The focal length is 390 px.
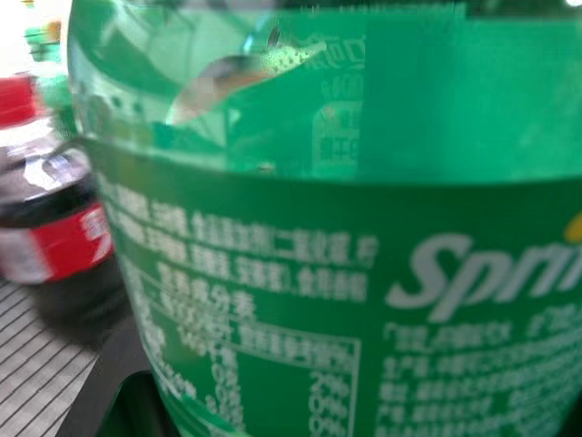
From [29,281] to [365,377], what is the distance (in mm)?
210

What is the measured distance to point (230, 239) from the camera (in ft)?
0.142

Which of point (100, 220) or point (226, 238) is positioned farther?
point (100, 220)

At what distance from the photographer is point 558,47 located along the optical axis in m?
0.037

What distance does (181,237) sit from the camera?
0.046 metres

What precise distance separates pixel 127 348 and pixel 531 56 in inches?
2.80

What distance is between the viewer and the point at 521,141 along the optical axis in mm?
38

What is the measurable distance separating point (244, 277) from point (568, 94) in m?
0.038

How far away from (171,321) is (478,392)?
0.041 m

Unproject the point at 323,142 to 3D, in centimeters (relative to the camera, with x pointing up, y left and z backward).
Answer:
(0.8, -0.3, -3.9)

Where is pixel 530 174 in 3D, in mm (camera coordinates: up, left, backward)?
(4, -23, -37)

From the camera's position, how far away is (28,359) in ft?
0.782

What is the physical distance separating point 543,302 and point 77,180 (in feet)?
0.682

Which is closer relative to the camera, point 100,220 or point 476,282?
point 476,282

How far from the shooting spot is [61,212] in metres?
0.190

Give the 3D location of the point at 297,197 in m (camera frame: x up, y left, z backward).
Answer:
(0.002, -0.001, -0.039)

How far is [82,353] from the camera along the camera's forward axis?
0.795 feet

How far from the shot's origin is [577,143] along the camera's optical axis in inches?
1.49

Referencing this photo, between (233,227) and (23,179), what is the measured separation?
18.6 centimetres

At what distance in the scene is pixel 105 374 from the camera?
2.50 inches

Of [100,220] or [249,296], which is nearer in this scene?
[249,296]
